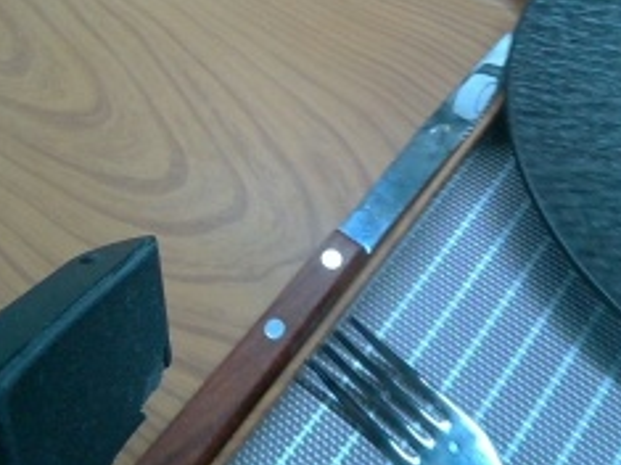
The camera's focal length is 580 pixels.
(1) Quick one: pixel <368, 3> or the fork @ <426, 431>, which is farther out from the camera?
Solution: pixel <368, 3>
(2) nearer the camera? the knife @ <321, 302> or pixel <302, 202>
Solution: knife @ <321, 302>
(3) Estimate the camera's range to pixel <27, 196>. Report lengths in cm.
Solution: 22.2
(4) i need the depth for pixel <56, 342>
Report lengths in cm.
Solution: 6.9
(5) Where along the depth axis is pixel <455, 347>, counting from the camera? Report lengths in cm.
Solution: 17.4
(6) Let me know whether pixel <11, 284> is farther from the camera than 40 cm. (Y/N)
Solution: N.
